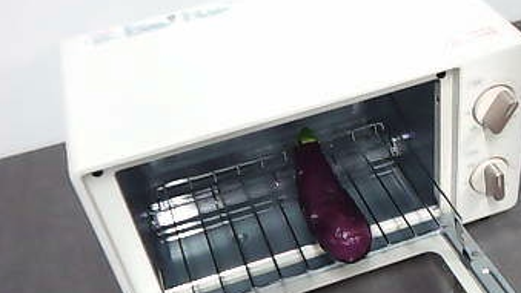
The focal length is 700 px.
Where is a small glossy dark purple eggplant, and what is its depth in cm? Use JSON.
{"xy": [332, 204], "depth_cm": 55.5}
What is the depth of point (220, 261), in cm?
63.6
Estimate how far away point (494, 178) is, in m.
0.605
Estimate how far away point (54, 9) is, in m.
0.780
